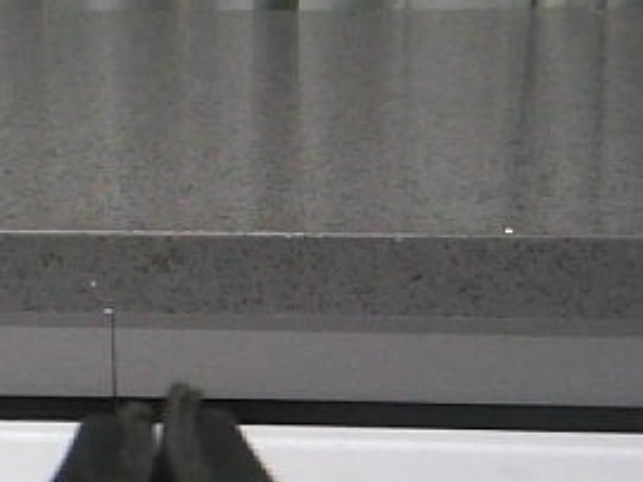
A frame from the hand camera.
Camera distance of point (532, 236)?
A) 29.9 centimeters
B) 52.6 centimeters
B)
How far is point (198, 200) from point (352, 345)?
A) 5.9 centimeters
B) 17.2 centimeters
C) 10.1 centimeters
C)
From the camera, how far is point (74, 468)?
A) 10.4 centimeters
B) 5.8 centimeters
A)
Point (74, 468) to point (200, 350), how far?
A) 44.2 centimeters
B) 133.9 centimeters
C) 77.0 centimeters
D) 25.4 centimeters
A)
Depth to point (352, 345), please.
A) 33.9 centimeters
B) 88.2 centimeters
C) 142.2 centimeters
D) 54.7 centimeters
D)
